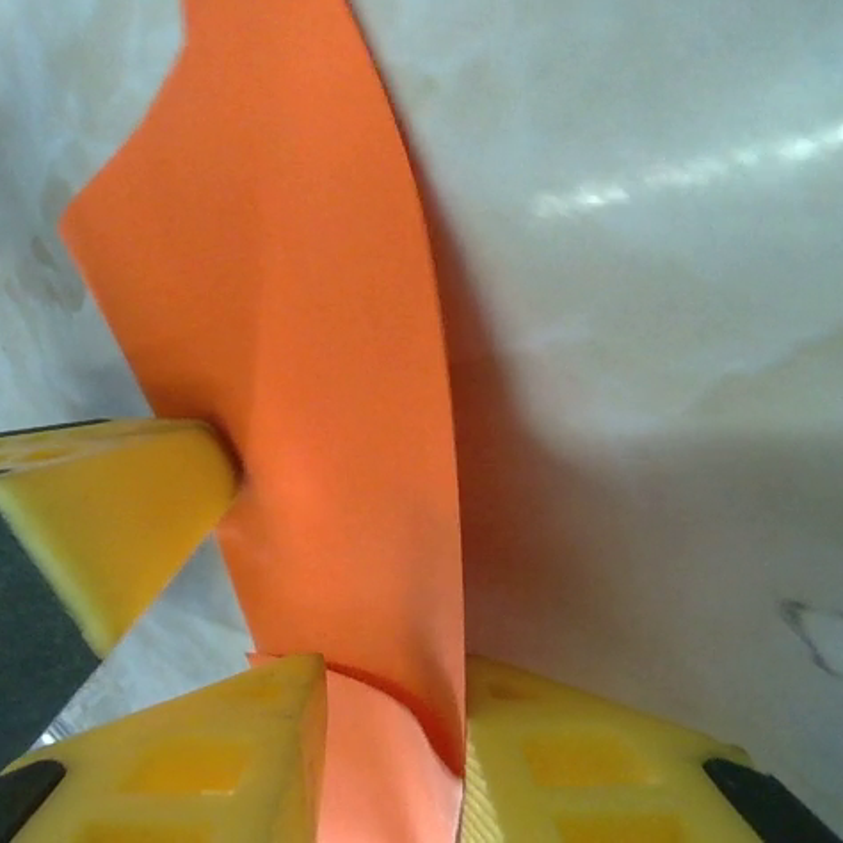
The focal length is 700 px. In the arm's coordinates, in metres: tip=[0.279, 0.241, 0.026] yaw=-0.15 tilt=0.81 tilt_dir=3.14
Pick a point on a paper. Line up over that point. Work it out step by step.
Paper: at (292, 310)
Where the gripper would land: (451, 634)
Gap right in the image ≈ -0.034 m
Gap up in the image ≈ 0.040 m
Image right, in the arm's axes = (cos(yaw), sin(yaw)) = (cos(-0.15), sin(-0.15)) = (0.989, -0.149)
Image up, in the arm's axes = (-sin(yaw), cos(yaw)) = (0.149, 0.989)
Move = gap right × image right + gap up × image up = -0.034 × (0.989, -0.149) + 0.040 × (0.149, 0.989) = (-0.028, 0.045) m
Target = tip + move = (0.279, 0.241) + (-0.028, 0.045) = (0.251, 0.286) m
Distance to move = √((-0.028)² + 0.045²) = 0.053 m
Lined up before the move (within 0.02 m)? 0.053 ≥ 0.02, so no
